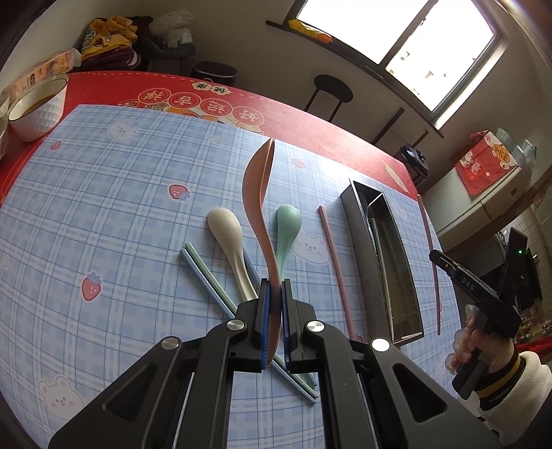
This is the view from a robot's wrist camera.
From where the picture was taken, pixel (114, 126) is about 25.5 cm away.
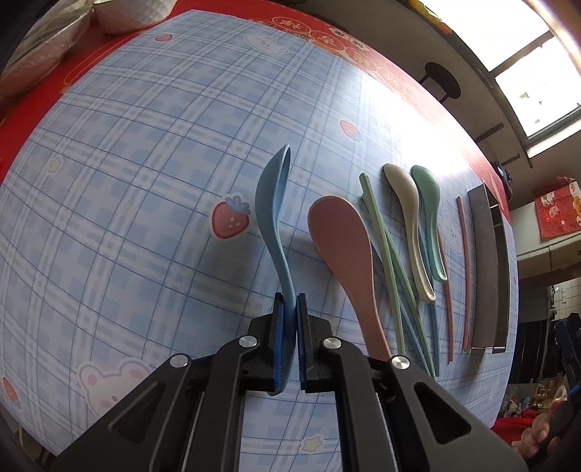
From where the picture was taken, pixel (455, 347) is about 20.5 cm away.
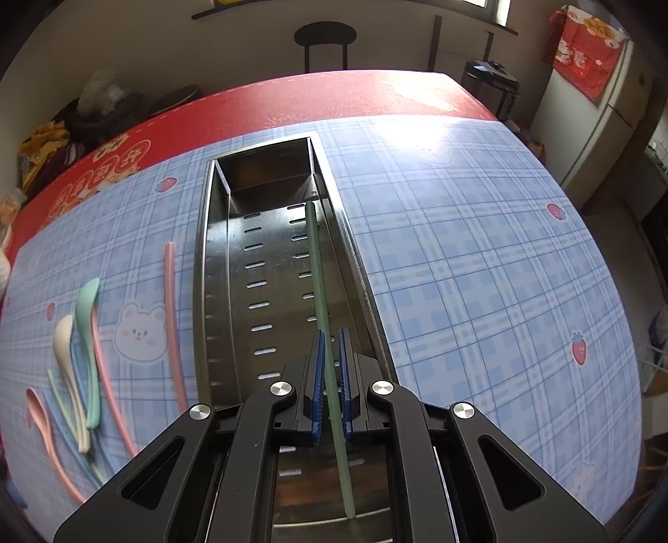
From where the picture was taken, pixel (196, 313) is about 12.6 cm away.
